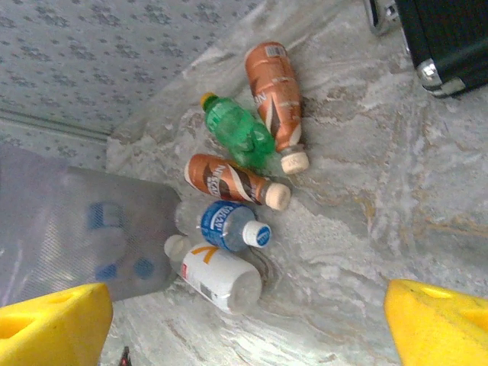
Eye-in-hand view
to reach the white bottle at <227, 280> do the jaws go right? Return a boolean.
false
Is the orange-brown labelled plastic bottle at <275, 91> leftward or rightward of the gripper?
Right, no doubt.
Along the approach vector, what's the offset from the TCP to the orange-brown labelled plastic bottle at <275, 91>? Use cm.
29.9 centimetres.
Compute the distance between the fingertips and the green bottle at <245, 136>. Use cm.
The fingertips are 30.2 centimetres from the green bottle at <245, 136>.
